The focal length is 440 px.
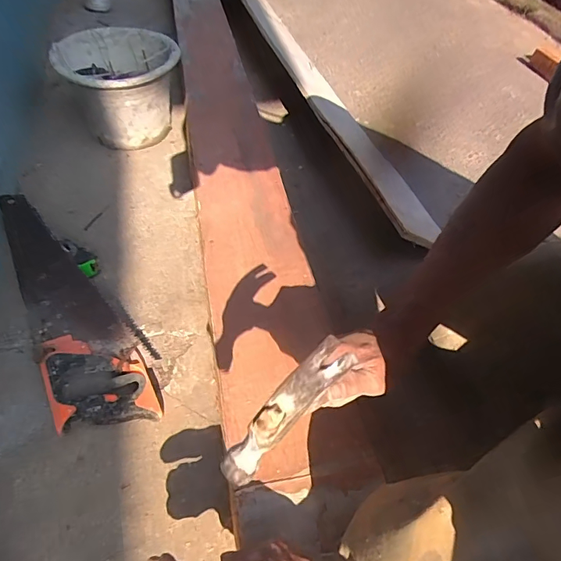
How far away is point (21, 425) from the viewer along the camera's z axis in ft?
1.659

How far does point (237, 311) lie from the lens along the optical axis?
0.588 meters

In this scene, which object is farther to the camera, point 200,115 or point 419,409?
point 200,115

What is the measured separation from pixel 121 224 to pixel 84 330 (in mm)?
252

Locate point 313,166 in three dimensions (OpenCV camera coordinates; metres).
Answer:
(0.070, -0.243, 0.932)

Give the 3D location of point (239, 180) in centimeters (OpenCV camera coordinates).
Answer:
(-7.3, -17.6, 77.7)

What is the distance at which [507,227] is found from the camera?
40.8cm

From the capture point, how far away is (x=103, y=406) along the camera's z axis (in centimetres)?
51.2

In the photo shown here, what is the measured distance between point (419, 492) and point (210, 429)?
0.279 metres

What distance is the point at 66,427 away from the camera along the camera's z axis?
497 millimetres

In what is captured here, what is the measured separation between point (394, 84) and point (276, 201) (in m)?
0.714

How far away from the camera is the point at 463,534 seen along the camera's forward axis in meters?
0.291

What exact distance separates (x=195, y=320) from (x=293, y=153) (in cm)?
48.2

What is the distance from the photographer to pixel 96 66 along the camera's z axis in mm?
905

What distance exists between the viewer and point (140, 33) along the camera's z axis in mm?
927

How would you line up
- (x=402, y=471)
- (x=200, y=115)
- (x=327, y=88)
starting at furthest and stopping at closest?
(x=327, y=88) → (x=200, y=115) → (x=402, y=471)

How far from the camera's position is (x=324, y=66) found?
1.267 metres

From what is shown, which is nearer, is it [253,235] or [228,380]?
[228,380]

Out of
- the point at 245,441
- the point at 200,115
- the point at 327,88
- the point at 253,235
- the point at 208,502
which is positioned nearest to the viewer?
the point at 245,441

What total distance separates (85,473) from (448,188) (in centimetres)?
79.9

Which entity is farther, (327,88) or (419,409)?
(327,88)

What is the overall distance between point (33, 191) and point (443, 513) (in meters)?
0.782

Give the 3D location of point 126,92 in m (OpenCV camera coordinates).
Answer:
(-0.278, -0.340, 0.795)
